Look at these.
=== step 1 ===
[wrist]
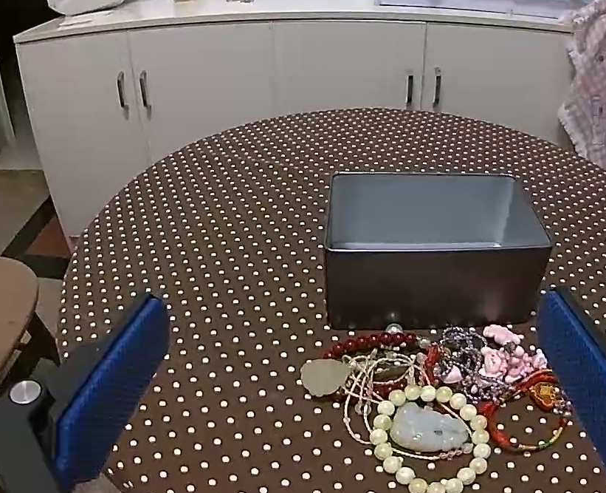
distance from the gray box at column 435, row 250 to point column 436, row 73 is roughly 90.6cm
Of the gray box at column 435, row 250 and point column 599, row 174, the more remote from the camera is point column 599, row 174.
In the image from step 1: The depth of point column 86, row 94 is 111.1cm.
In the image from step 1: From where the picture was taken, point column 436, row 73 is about 101.9cm away.
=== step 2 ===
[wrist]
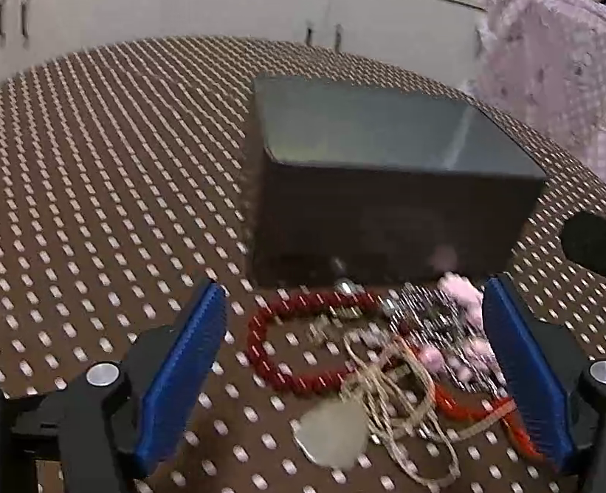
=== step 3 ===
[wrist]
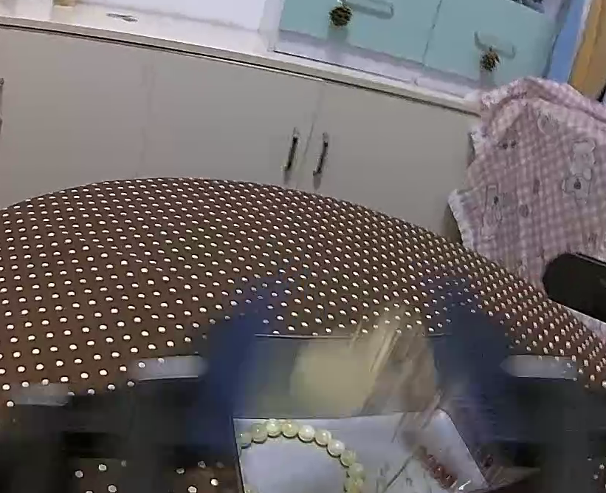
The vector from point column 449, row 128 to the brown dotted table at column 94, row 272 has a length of 92.0cm.
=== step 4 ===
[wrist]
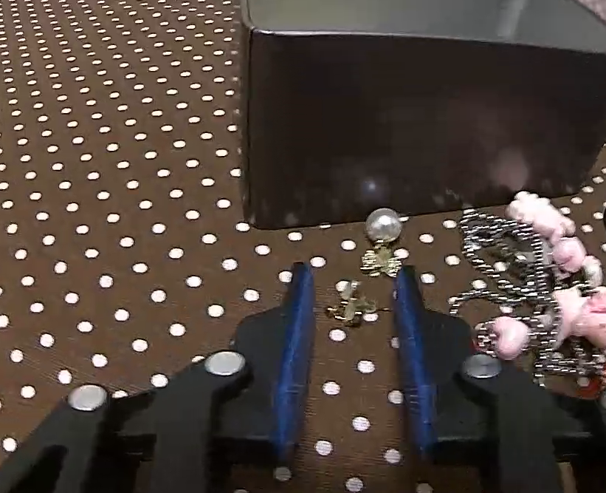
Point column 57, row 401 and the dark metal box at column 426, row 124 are 12.7cm apart.
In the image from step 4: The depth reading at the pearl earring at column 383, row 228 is 13.9cm.
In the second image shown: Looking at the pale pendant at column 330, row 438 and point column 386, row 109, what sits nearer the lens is the pale pendant at column 330, row 438.
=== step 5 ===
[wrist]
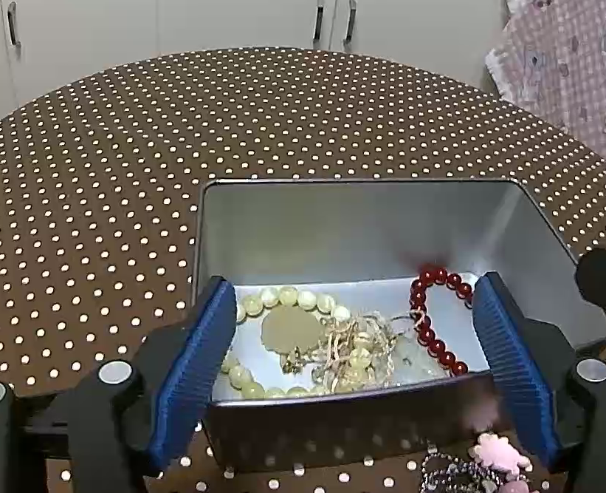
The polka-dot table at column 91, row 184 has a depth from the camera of 26.2cm.
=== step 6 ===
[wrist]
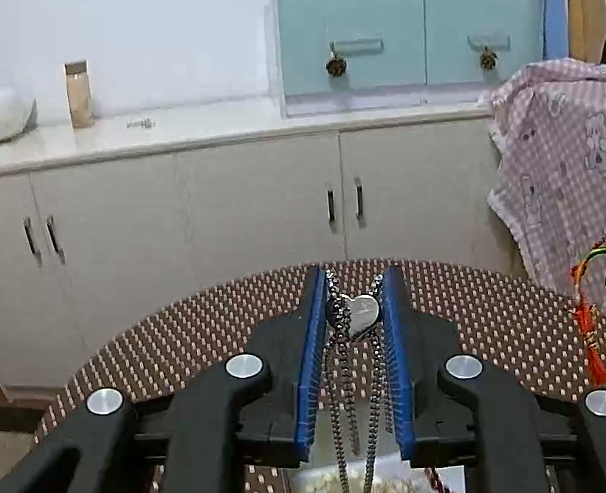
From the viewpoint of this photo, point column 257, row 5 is 124.1cm away.
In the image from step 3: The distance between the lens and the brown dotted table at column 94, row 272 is 30.0cm.
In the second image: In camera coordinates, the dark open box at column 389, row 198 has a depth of 18.5cm.
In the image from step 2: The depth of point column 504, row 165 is 19.9cm.
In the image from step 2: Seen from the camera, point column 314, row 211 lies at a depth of 18.4cm.
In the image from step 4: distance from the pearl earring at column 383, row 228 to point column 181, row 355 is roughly 7.1cm
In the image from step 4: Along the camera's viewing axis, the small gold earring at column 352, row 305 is 13.0cm out.
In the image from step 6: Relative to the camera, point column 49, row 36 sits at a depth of 118.5cm.
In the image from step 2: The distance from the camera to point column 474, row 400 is 17.6cm.
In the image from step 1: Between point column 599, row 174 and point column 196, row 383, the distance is 46.0cm.
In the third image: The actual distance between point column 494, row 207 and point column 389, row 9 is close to 54.5cm.
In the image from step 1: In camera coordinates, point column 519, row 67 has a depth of 98.7cm.
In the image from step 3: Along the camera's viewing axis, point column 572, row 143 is 80.2cm out.
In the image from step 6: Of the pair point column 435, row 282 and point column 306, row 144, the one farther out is point column 306, row 144.
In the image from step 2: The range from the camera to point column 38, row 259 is 18.8cm.
